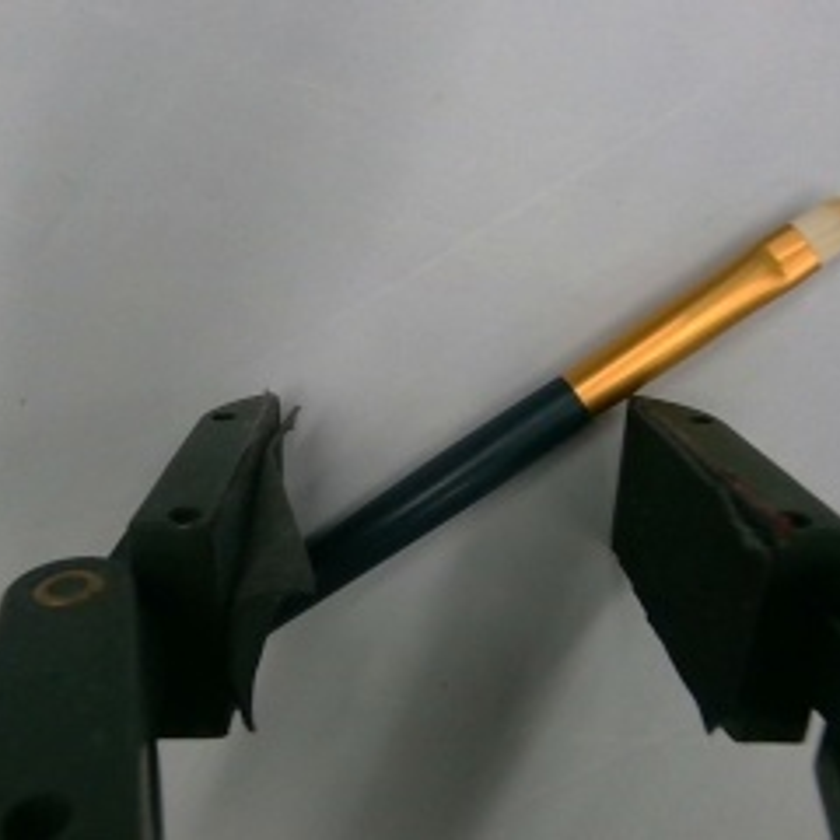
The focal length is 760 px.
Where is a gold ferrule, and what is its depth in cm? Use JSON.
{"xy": [768, 271], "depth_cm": 9.7}
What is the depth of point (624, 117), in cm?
10.1
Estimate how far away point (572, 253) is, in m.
0.10
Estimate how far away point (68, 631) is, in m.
0.06
